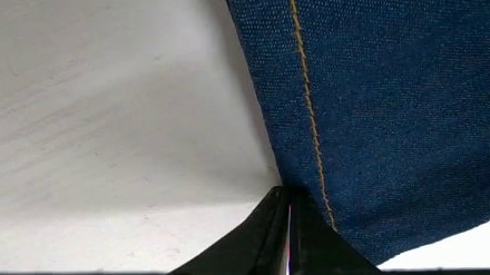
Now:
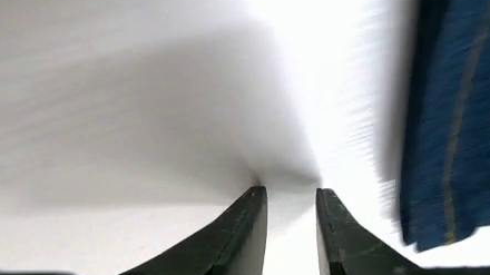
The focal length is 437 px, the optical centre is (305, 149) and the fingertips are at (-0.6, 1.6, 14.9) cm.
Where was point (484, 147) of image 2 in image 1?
[366, 173]
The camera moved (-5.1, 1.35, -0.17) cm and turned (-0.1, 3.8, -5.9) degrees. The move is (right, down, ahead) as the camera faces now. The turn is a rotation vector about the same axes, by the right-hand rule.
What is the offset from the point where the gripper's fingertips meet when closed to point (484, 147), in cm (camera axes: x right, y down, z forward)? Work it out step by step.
In image 1: (366, 173)
Lens distortion: small
With the camera's turn undone = (366, 173) rotated by (0.1, -3.8, 5.9) degrees = (334, 177)
Shift in x = 334 - 484 = -150 px
Pixels from centre = 334 - 305 = 29 px
Depth = (focal length * move right - pixels from centre * move ahead) / shift = (437 * (-5.1) - 29 * (-0.17)) / (-150) = (-2228.7 - (-4.93)) / (-150) = -2223.77 / (-150) = 14.8 cm
Right of the camera = (x - centre x) * depth / focal length = (484 - 305) * 14.8 / 437 = 6.1 cm
Down from the camera = (y - centre y) * depth / focal length = (147 - 149) * 14.8 / 437 = -0.1 cm
From the fingertips = (right, down, depth) - fingertips = (6.1, -0.1, 14.8) - (-0.6, 1.6, 14.9) = (6.7, -1.7, -0.1) cm
Is that point where the fingertips would close? no
